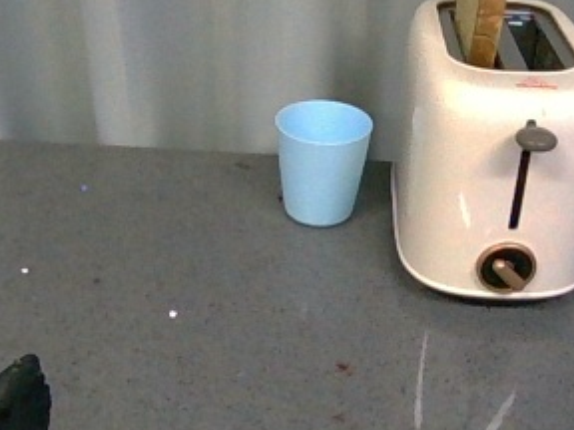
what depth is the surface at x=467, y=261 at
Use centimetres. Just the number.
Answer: 54.5
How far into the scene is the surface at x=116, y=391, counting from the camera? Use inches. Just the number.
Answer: 19.2
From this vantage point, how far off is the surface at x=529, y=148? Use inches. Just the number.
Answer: 18.3
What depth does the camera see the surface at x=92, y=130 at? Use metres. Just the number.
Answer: 0.783
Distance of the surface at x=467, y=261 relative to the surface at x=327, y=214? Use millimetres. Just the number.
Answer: 144
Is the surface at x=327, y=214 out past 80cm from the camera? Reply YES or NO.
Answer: NO
